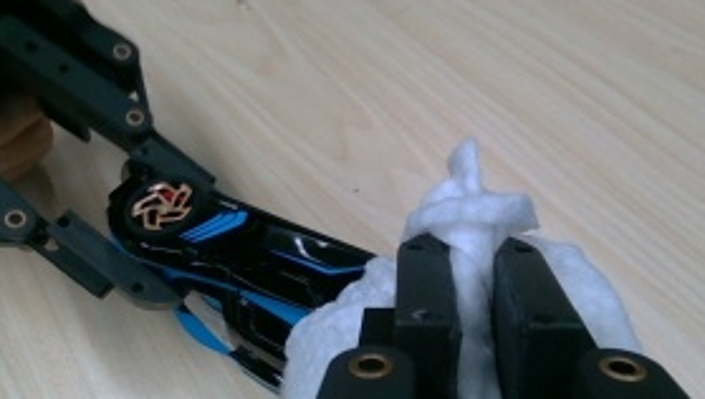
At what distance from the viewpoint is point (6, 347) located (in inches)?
8.21

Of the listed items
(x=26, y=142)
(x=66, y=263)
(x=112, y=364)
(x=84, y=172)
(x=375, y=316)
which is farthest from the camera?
(x=84, y=172)

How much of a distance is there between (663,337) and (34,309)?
23.3cm

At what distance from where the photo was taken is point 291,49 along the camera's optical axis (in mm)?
311

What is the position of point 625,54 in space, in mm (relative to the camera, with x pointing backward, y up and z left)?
(-283, 77, -145)

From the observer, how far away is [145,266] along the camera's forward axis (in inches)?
6.30

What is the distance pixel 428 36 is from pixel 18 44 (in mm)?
198

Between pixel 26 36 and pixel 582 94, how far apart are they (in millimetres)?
229

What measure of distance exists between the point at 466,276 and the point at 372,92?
0.656ft

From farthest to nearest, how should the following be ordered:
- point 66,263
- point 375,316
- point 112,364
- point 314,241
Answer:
point 112,364
point 66,263
point 314,241
point 375,316

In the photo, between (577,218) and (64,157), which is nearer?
(577,218)

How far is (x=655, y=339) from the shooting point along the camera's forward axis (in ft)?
0.594

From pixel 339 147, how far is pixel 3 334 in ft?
0.493

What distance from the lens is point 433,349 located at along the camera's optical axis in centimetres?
7.1

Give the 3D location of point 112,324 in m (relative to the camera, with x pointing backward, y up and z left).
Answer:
(-0.210, -0.047, 0.088)

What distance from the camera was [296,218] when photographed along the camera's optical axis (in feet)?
0.766

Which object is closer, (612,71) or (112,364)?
(112,364)

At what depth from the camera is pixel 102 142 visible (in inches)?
10.84

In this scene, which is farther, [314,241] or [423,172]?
[423,172]

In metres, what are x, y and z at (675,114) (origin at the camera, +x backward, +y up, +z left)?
(-0.251, 0.041, -0.155)

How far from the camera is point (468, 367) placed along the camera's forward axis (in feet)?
0.271

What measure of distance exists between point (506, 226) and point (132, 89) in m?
0.141

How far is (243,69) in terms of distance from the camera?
11.92 inches
